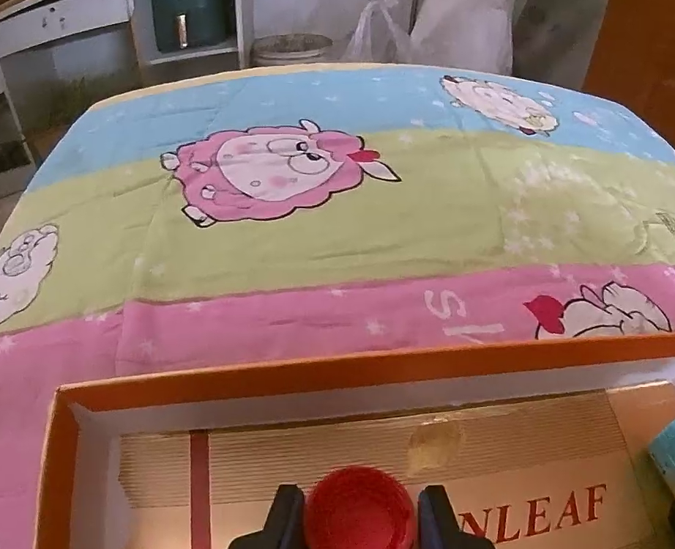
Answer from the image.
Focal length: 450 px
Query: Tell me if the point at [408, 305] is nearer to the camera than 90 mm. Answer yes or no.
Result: no
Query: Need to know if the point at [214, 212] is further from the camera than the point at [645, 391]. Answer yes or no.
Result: yes
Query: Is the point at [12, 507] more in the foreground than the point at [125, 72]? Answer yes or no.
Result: yes
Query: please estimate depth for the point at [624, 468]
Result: around 123 mm
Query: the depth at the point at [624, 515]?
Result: around 111 mm
